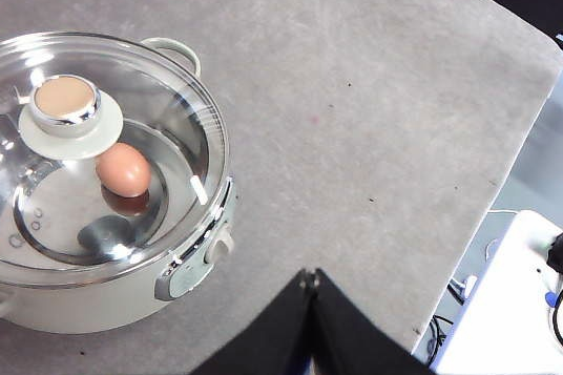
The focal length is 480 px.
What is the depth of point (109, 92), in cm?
45.8
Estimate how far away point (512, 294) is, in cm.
55.1
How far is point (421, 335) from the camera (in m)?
0.511
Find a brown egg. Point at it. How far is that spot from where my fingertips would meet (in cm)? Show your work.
Where the fingertips would meet: at (309, 285), depth: about 13.3 cm
Brown egg: at (124, 169), depth: about 43.6 cm
Ahead = object depth - fingertip depth = 43.6 - 13.3 = 30.3 cm
Right of the fingertips: about -16.9 cm
Down from the fingertips: about -4.4 cm
Straight-line distance = sqrt(ahead^2 + right^2 + down^2) = sqrt(30.3^2 + (-16.9)^2 + (-4.4)^2) = 35.0 cm
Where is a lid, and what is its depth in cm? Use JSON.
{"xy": [54, 96], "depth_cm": 33.7}
